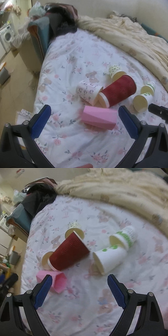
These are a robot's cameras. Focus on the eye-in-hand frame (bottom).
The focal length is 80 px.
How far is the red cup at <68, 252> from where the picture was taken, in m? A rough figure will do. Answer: It's about 0.22 m away.
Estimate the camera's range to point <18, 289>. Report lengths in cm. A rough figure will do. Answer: Approximately 87 cm.
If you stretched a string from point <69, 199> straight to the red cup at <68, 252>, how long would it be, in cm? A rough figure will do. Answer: roughly 51 cm
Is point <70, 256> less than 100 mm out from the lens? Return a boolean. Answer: False
